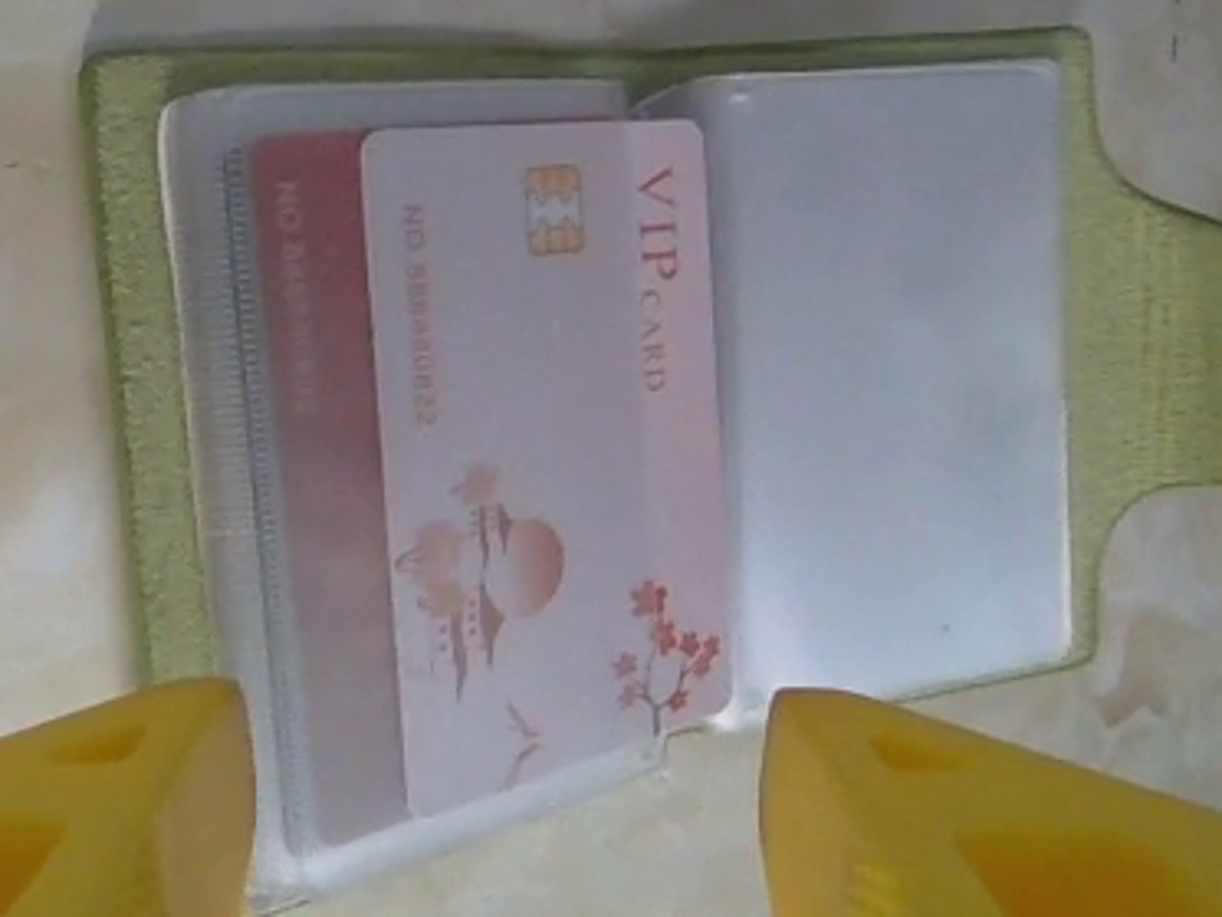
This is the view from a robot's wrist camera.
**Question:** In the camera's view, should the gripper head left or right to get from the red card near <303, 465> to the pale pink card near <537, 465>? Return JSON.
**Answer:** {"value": "right"}

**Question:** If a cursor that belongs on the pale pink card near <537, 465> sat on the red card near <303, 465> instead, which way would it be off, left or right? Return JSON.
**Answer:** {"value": "left"}

